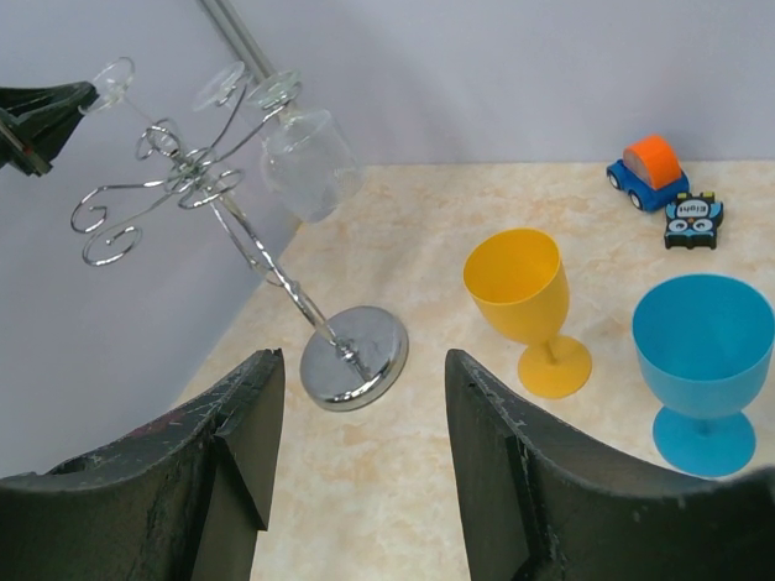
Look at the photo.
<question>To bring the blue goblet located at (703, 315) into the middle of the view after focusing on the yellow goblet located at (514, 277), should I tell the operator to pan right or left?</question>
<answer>right</answer>
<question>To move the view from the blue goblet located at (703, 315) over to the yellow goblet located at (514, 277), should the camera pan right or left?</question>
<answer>left</answer>
